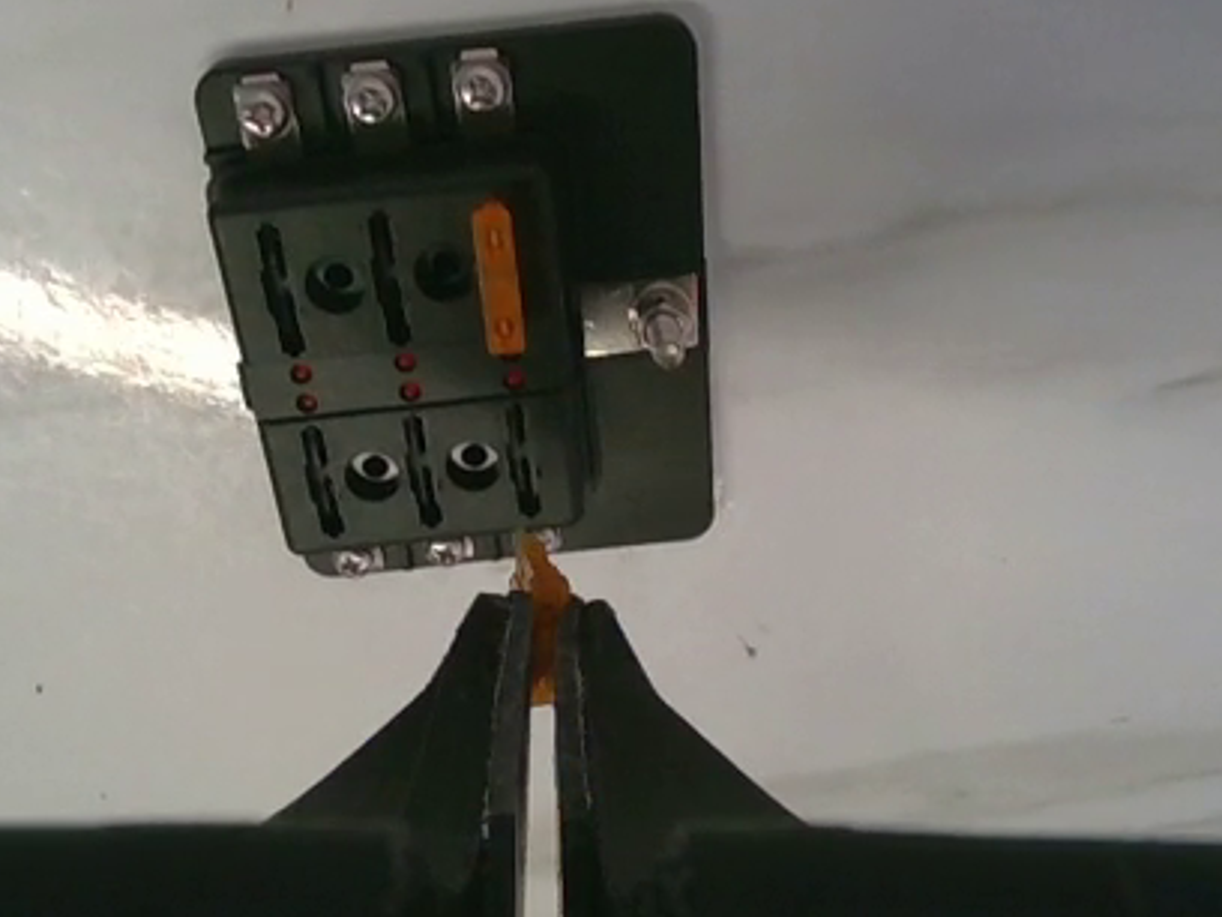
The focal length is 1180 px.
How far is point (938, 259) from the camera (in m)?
0.185
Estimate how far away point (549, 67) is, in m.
0.164
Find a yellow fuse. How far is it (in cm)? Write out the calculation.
Position in the image: (492, 232)
Edges: (489, 201), (507, 353)
Size in pixels = sqrt((507 - 489)**2 + (353 - 201)**2) = 153 px
Actual size ~ 2.0 cm
Distance = focal length * actual size / size in pixels = 1180 * 2.0 / 153 = 15.4 cm
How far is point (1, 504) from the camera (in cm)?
19.9
